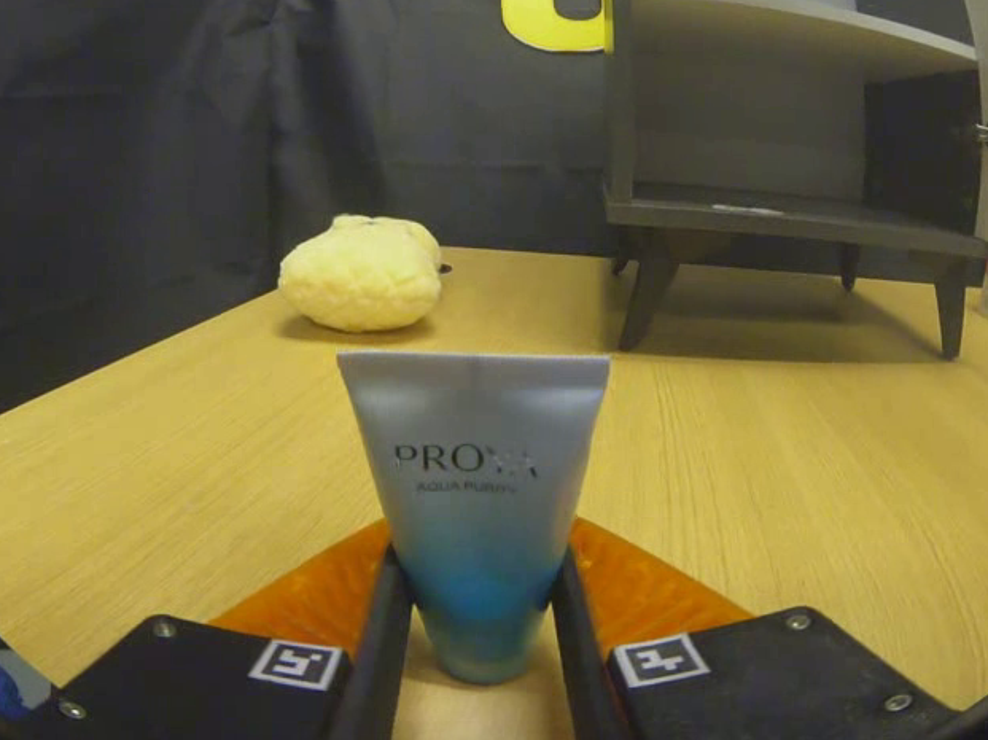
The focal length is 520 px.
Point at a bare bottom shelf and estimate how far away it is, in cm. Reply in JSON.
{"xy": [794, 215], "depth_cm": 34.1}
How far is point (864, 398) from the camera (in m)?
0.294
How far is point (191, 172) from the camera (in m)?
0.756
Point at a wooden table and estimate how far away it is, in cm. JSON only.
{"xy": [842, 498], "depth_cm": 18.8}
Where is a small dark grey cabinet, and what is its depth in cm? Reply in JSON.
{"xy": [778, 101], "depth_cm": 51.1}
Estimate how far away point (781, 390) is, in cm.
31.8
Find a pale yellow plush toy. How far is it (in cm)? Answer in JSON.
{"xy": [361, 272], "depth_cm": 39.3}
